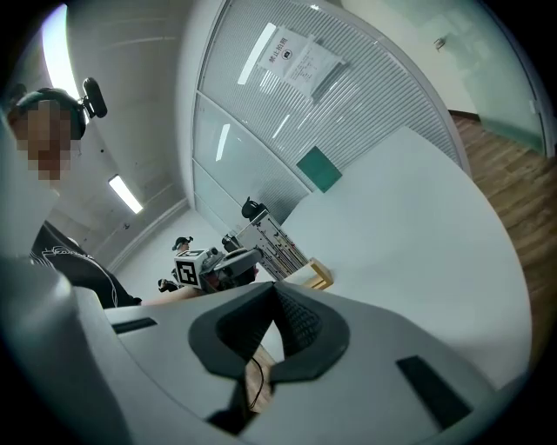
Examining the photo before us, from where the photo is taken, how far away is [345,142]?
745 mm

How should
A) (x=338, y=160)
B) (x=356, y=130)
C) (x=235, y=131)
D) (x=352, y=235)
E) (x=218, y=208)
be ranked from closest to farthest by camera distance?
(x=352, y=235) < (x=356, y=130) < (x=338, y=160) < (x=235, y=131) < (x=218, y=208)

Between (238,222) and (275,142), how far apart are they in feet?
6.134

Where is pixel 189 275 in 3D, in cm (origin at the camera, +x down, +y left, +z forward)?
(11.9, 18.6, 23.6)

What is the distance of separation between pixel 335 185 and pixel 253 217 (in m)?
1.063

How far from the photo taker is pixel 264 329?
0.295ft

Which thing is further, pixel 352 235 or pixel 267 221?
pixel 352 235

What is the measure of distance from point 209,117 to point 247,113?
62.4 cm

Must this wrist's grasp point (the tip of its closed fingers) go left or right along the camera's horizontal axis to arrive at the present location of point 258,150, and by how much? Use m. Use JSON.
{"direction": "left", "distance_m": 0.170}

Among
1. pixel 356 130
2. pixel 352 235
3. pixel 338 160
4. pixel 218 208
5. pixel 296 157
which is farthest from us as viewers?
pixel 218 208

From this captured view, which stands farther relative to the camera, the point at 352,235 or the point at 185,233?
the point at 185,233

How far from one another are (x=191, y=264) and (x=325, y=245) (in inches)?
13.99

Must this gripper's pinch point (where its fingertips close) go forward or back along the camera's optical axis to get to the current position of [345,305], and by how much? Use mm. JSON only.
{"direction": "back", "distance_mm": 37}

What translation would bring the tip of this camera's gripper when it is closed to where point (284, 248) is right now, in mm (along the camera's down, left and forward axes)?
(5, -21, 158)

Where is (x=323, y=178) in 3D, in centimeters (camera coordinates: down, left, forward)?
(-26.4, -29.3, 78.4)

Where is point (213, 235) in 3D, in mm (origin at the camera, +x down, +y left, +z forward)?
(469, 1976, 3841)

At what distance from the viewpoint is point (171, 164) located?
2.586 metres

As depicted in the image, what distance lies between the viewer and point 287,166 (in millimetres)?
1130

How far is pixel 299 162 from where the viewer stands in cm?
77.8

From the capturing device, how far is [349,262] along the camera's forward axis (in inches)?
9.98

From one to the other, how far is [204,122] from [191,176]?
1.394m

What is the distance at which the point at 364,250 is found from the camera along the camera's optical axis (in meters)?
0.243

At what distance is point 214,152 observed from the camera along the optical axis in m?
1.559

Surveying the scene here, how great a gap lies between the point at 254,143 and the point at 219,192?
1.321 metres

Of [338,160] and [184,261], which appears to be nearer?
[184,261]

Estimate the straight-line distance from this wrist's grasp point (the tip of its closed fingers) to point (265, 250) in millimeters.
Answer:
166

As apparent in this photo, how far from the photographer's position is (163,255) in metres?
3.047
